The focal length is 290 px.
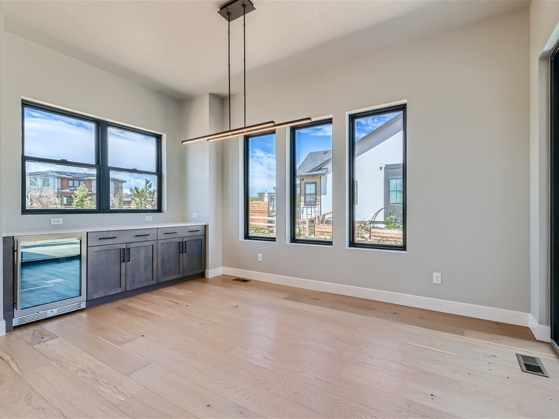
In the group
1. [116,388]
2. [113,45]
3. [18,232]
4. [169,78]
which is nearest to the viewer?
[116,388]

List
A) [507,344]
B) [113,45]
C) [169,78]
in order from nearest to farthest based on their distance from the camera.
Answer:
1. [507,344]
2. [113,45]
3. [169,78]

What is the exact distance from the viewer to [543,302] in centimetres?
251

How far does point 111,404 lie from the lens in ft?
5.62

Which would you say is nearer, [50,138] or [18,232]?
[18,232]

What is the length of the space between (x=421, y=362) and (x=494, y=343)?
2.69 ft

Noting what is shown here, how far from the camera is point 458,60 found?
3124 mm

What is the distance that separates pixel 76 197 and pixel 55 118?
41.0 inches

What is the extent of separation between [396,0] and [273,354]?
336 centimetres

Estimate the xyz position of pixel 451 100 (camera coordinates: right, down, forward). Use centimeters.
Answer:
(191, -120, 316)

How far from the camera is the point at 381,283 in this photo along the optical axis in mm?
3591

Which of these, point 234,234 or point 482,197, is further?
point 234,234

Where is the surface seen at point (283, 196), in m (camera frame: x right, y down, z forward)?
(0.06, -0.20, 4.45)

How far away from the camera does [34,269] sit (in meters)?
2.92

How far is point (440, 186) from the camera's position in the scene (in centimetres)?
322

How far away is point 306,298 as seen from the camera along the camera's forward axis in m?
3.74

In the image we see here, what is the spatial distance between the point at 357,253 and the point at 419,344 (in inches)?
57.8

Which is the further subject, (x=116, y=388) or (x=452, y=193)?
(x=452, y=193)

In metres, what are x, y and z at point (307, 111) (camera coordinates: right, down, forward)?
(0.41, -1.43, 4.19)

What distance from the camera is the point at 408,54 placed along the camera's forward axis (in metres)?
3.41

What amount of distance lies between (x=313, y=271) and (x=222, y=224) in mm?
1866

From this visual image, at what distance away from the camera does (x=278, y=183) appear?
4484 millimetres

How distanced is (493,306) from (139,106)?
17.8 feet
